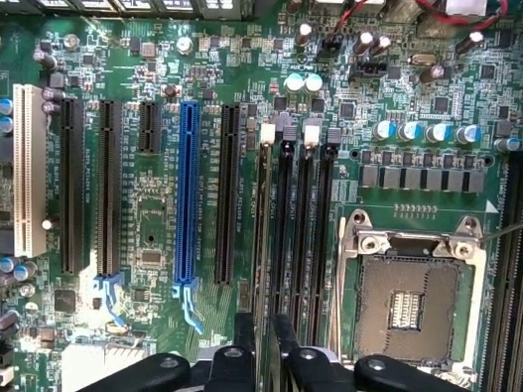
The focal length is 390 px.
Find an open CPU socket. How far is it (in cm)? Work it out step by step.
Location: (408, 305)
Endpoints: (336, 288), (481, 300)
Size in the image = √((481 - 336)² + (300 - 288)²) = 145 px
Physical size ≈ 7.5 cm
Depth = focal length × physical size / size in the image = 390 × 7.5 / 145 = 20.2 cm
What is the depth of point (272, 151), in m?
0.19
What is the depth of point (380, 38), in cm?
17.9
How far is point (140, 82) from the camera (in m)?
0.20
